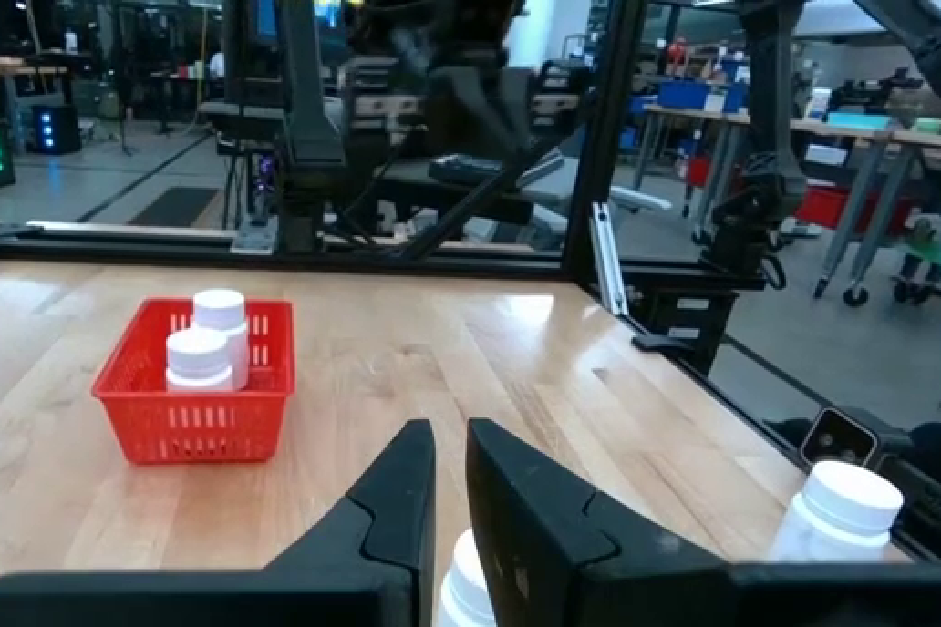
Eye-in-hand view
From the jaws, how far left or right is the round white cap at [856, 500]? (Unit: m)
right by 0.206 m
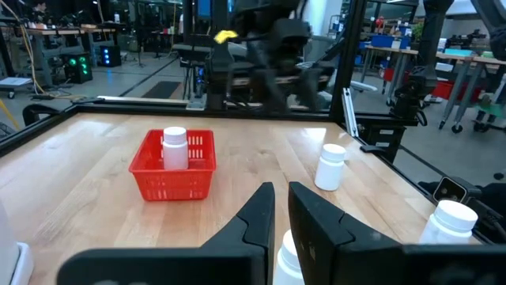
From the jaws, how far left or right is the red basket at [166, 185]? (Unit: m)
left by 0.133 m
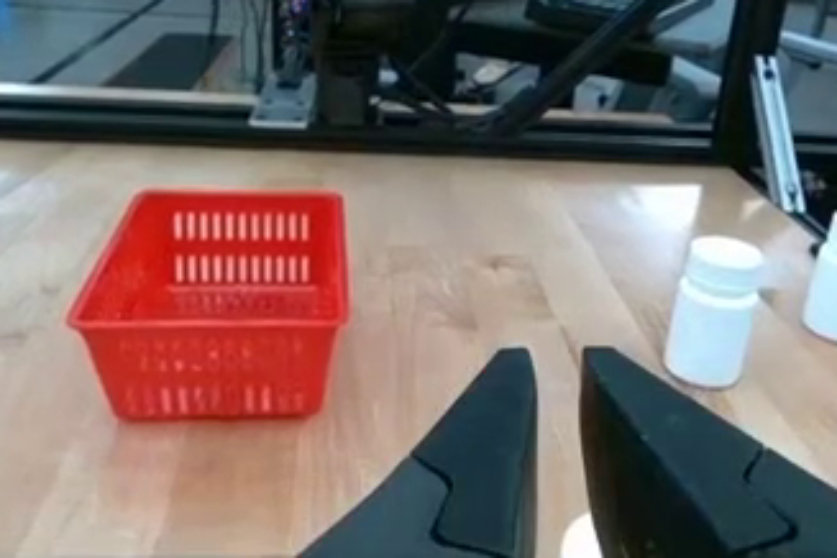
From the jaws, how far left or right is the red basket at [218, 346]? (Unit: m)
left by 0.117 m
